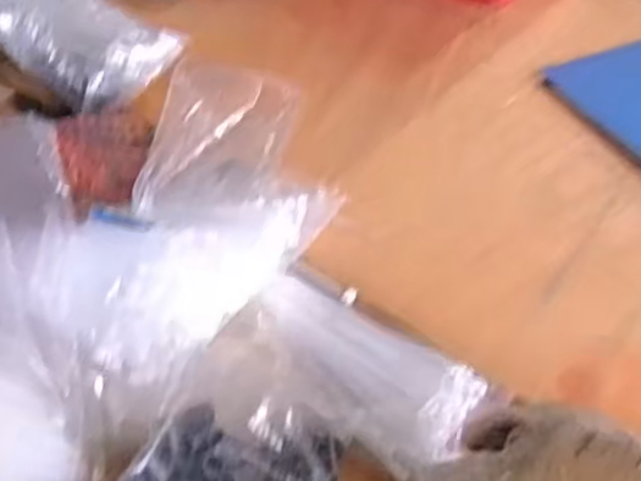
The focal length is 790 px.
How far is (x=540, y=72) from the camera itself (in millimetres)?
754

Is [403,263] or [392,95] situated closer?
[403,263]

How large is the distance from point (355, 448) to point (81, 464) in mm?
164

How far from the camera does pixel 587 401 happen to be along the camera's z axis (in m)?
0.514

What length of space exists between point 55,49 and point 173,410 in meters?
0.358

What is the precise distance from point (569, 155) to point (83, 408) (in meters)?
0.434

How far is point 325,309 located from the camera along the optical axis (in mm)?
565

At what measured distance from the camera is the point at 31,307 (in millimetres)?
533

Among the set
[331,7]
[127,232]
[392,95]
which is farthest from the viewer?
[331,7]

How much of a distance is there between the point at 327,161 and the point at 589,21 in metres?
0.355

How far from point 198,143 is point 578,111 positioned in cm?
34.8

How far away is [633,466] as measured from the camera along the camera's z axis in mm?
354

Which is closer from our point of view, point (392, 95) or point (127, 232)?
point (127, 232)

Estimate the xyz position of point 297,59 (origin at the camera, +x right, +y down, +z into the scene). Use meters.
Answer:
(-0.023, -0.185, 0.780)

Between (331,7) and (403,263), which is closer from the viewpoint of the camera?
(403,263)

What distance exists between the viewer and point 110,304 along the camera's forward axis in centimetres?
52.8

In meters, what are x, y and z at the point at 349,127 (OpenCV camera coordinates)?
(0.027, -0.105, 0.712)

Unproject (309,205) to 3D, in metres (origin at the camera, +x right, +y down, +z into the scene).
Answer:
(-0.008, -0.030, 0.618)

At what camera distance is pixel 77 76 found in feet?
2.190

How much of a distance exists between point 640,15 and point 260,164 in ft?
1.553

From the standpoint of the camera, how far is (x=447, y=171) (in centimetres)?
66.7

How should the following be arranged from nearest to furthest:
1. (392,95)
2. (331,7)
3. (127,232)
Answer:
(127,232), (392,95), (331,7)

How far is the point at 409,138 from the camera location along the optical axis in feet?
2.315
